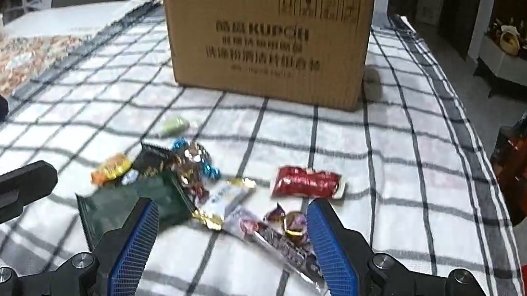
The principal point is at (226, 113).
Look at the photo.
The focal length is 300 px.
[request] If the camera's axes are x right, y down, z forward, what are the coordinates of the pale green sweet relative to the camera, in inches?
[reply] (-2.4, 0.1, 12.3)
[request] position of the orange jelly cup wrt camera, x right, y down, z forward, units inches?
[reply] (-4.3, 1.6, 10.0)
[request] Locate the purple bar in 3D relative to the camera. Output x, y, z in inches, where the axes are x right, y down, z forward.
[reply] (1.5, 3.3, 7.5)
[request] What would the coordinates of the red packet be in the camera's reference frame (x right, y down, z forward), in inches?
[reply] (2.4, 1.9, 9.1)
